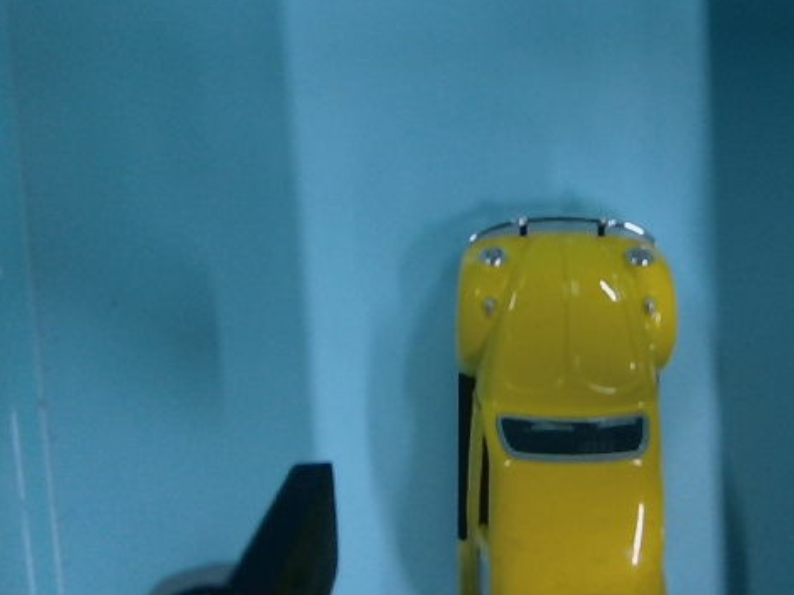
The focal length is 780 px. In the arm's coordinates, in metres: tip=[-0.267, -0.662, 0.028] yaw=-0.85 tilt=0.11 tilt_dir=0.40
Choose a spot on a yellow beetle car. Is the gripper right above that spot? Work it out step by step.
Yellow beetle car: at (565, 332)
Where the gripper would land: (567, 481)
Gap right in the picture ≈ -0.001 m
Gap up in the picture ≈ 0.033 m
Picture right, in the arm's axes = (cos(yaw), sin(yaw)) = (cos(-0.85), sin(-0.85)) = (0.660, -0.751)
Picture up, in the arm's axes = (-sin(yaw), cos(yaw)) = (0.751, 0.660)
Move = gap right * picture right + gap up * picture up = -0.001 * (0.660, -0.751) + 0.033 * (0.751, 0.660) = (0.024, 0.023) m
Target = tip + move = (-0.267, -0.662) + (0.024, 0.023) = (-0.243, -0.639) m
Length of the move = sqrt(0.024^2 + 0.023^2) = 0.033 m
Lined up (within 0.02 m)? 0.033 >= 0.02, so no
